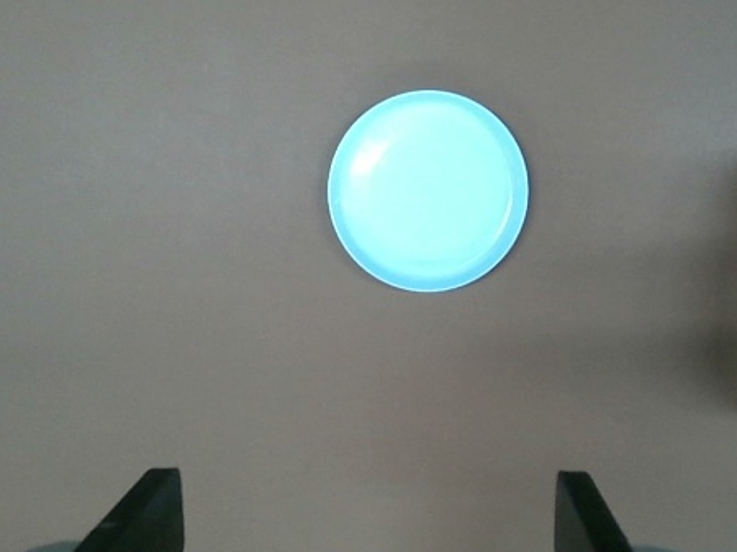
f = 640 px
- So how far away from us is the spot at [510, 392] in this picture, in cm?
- 61.9 centimetres
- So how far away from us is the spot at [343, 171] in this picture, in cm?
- 59.8 centimetres
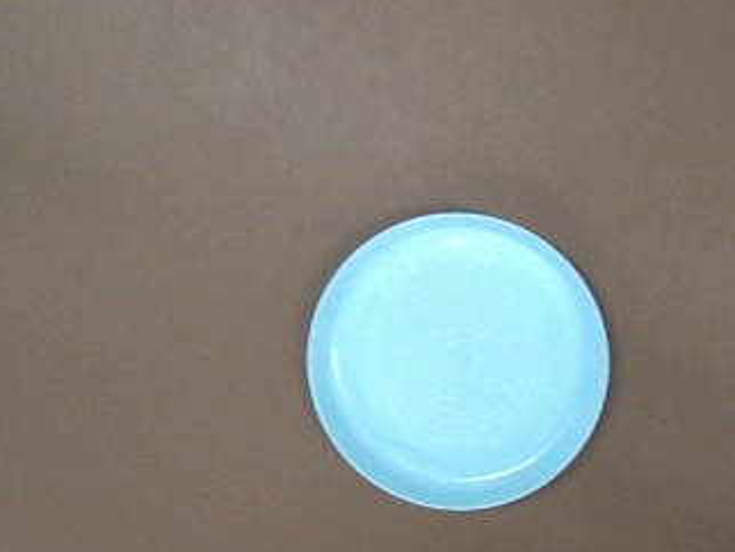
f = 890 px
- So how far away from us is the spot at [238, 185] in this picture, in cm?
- 58.2 centimetres
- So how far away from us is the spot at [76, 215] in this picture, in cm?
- 60.3 centimetres
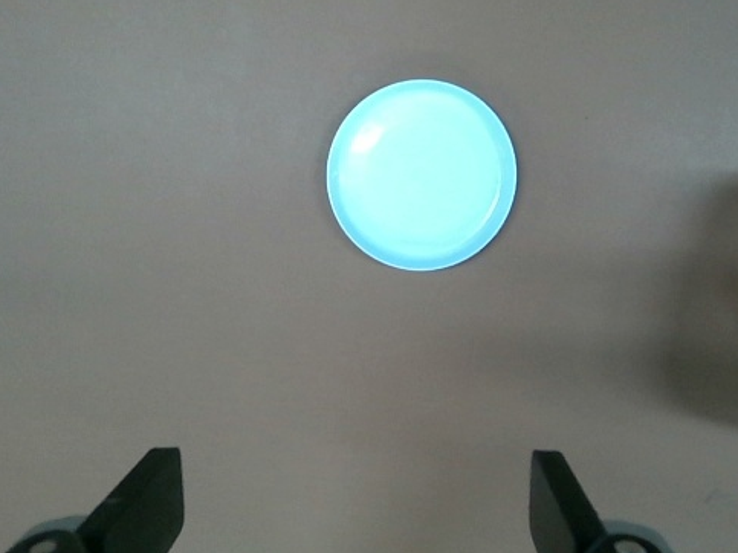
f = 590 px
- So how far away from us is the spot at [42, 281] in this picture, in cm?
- 64.9 centimetres
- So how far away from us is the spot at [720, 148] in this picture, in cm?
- 56.3 centimetres
